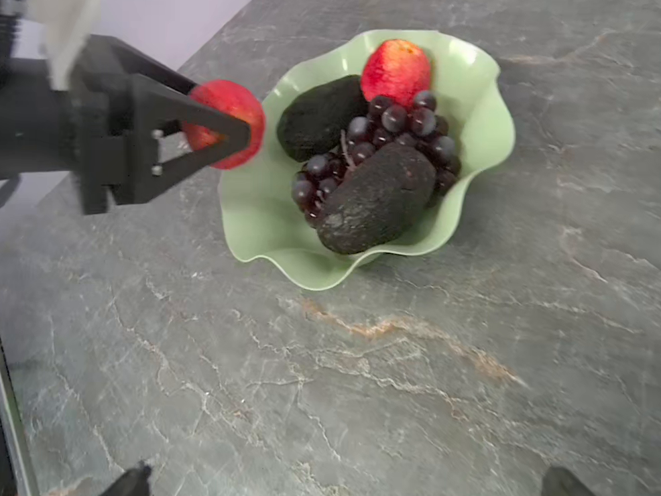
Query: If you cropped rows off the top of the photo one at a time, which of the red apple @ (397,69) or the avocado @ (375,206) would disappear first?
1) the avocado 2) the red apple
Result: 2
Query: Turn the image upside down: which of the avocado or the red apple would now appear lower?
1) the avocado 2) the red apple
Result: 2
